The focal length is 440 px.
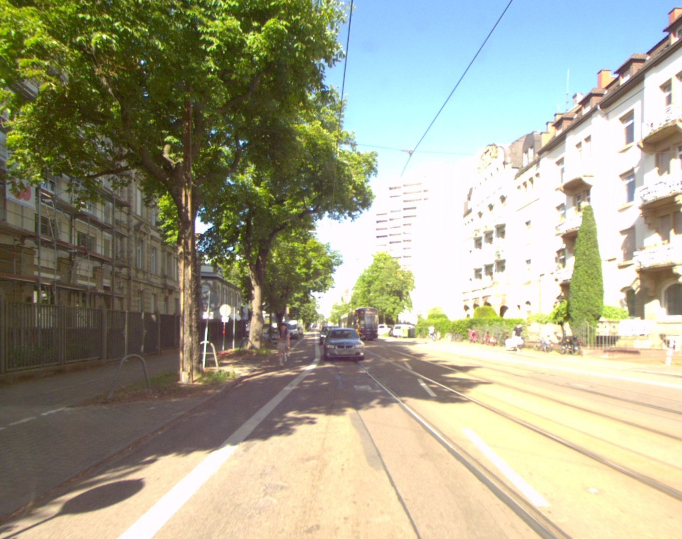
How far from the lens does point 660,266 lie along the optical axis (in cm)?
2240

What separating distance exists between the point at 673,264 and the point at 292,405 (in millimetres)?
21723

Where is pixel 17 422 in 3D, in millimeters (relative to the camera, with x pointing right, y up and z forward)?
(-5443, -2583, 7217)

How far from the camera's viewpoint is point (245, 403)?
958 cm

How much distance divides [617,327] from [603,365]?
11.4 m

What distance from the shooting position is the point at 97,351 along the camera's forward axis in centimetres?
1496

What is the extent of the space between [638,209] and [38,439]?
30.4 m

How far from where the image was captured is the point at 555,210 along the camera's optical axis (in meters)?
35.8

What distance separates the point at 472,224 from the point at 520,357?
34.4 meters

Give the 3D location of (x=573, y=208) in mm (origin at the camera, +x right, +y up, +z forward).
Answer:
(16754, 4211, 32603)

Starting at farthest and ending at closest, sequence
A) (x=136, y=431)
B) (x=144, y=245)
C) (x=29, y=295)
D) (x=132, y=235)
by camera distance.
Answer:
1. (x=144, y=245)
2. (x=132, y=235)
3. (x=29, y=295)
4. (x=136, y=431)

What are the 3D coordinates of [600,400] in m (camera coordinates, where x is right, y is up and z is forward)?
(5.66, -2.87, 9.32)

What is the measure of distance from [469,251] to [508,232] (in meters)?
12.6

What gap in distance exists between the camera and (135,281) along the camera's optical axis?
32232 mm

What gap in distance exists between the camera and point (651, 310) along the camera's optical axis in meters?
24.2

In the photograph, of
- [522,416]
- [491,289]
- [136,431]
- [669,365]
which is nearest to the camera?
[136,431]

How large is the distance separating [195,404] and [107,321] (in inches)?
317

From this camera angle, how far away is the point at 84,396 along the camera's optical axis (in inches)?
379

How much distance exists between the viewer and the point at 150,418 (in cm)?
782

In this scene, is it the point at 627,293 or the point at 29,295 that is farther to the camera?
the point at 627,293

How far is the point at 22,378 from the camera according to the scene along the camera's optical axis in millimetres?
10747

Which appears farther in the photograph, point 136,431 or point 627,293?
point 627,293

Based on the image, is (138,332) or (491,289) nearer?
(138,332)
